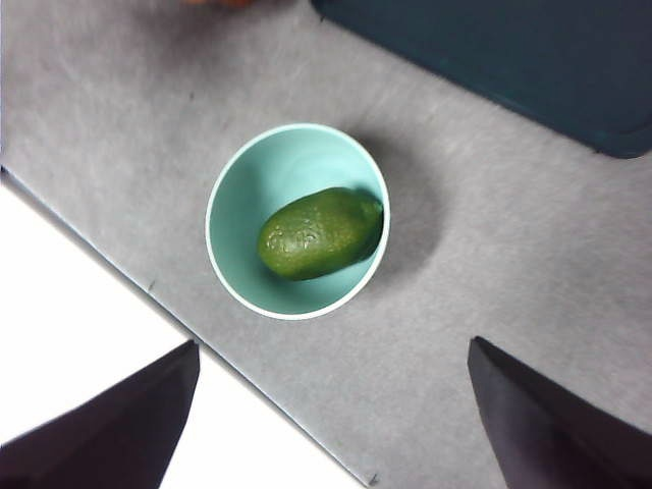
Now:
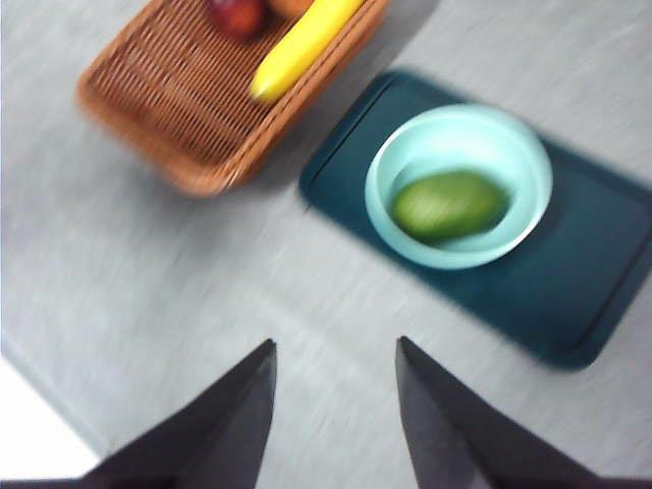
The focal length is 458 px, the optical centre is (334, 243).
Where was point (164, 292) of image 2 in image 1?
[182, 133]
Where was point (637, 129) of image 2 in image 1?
out of view
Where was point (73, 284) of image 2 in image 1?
[96, 137]
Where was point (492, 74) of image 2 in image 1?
out of view
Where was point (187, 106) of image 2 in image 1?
out of view
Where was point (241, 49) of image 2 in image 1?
out of view
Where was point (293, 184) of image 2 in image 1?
out of view
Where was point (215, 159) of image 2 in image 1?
out of view
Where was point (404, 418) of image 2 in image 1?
on the gripper
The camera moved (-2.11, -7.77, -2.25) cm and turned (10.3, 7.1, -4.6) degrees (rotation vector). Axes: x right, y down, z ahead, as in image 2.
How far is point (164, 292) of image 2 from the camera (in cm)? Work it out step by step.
Match in image 1: (182, 133)
Lens distortion: small
With the camera's turn undone = (182, 133) rotated by (-10.3, -7.1, 4.6) degrees = (128, 200)
Shift in y = 200 - 292 = -92 px
Pixels from centre = 200 - 243 = -43 px
Depth = (focal length × move down - pixels from centre × move ahead) / shift = (458 × (-7.77) - (-43) × (-2.25)) / (-92) = (-3558.66 - 96.75) / (-92) = -3655.41 / (-92) = 39.7 cm
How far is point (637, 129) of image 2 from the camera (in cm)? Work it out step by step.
Match in image 1: out of view, so can't triangulate
Estimated depth ≈ 36.9 cm
